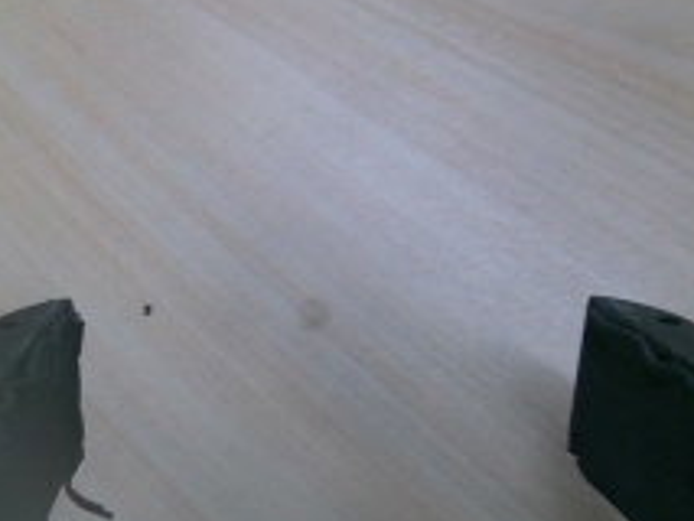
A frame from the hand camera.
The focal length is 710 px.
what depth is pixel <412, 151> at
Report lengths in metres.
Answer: roughly 0.144 m
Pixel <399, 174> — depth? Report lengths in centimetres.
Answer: roughly 14.3 cm
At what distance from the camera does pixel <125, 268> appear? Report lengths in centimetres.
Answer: roughly 14.8 cm
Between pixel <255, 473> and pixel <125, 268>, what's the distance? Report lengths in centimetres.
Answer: roughly 5.2 cm
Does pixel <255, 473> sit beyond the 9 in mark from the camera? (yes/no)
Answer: no
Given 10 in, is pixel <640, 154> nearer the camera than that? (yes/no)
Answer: yes
